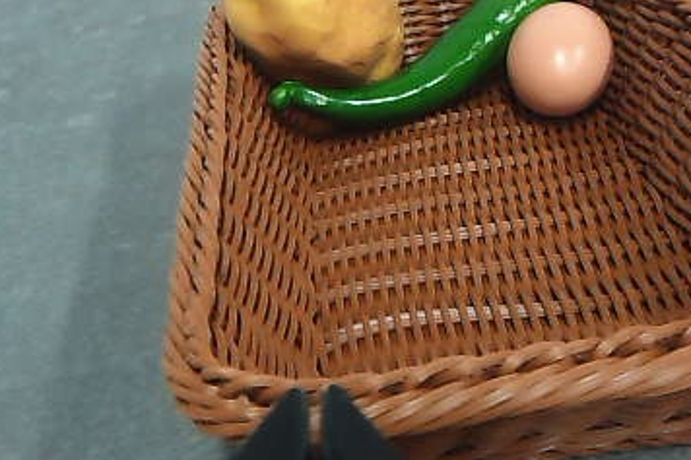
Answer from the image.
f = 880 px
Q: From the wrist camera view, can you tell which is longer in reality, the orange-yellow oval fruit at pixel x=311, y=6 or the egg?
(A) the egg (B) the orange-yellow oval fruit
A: B
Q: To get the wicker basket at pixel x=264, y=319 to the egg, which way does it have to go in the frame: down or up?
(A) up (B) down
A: A
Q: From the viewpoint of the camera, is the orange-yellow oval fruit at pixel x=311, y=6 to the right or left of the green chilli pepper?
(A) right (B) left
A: B
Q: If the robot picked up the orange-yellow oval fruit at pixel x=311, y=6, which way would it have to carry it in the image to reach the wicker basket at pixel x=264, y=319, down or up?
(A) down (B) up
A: A
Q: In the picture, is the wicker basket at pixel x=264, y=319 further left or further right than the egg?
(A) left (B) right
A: A
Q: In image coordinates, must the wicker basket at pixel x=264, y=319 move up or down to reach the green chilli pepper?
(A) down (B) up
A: B
